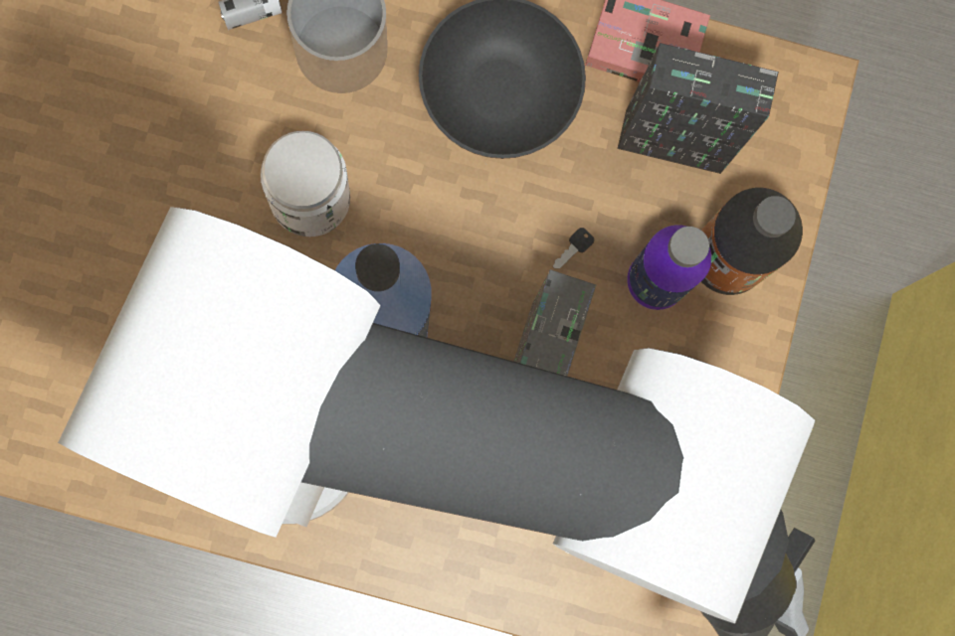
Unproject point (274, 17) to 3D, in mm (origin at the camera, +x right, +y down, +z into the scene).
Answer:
(-180, -267, 1361)

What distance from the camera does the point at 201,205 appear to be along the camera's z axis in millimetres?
1334

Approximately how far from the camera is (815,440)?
219.6cm

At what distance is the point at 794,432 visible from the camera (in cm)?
72.3

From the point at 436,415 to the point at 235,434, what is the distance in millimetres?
93

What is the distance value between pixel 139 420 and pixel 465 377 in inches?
5.65

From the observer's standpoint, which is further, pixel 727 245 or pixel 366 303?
pixel 727 245

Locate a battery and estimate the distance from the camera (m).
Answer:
(247, 11), 1.336 m

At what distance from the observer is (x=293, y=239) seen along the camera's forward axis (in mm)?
1333

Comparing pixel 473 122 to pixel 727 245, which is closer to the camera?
pixel 727 245

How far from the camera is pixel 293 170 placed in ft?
4.045

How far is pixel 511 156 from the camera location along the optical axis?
4.286 feet

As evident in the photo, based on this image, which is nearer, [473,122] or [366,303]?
[366,303]

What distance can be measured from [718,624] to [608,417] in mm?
202

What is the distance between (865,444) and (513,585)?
1.001 meters

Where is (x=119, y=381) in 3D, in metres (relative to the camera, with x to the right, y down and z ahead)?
(-0.137, 0.024, 0.586)

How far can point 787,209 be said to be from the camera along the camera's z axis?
3.869 feet

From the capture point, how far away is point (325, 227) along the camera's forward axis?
4.282 feet
